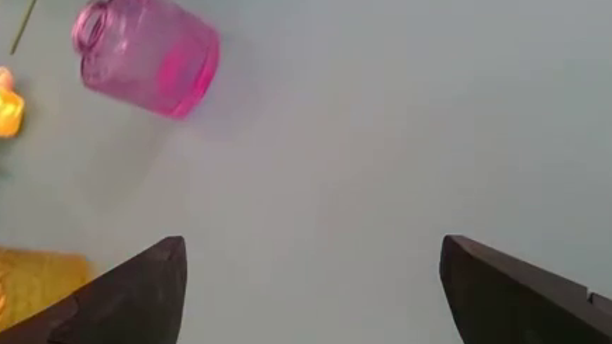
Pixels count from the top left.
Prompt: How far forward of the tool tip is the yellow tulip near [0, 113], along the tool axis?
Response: 312 millimetres.

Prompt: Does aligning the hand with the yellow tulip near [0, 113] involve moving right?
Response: No.

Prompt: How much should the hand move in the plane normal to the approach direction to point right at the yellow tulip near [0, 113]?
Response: 267 millimetres left, 33 millimetres down.

